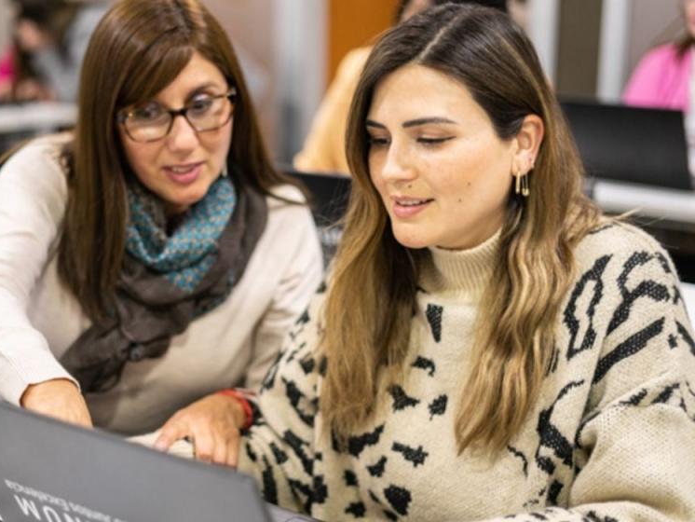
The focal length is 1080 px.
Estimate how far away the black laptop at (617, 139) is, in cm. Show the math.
Endpoints: (561, 100), (691, 189)
True size ~ 43.8 cm
Size in pixels = sqrt((691 - 561)**2 + (189 - 100)**2) = 158 px
Depth = focal length * true size / size in pixels = 1080 * 43.8 / 158 = 299.4 cm
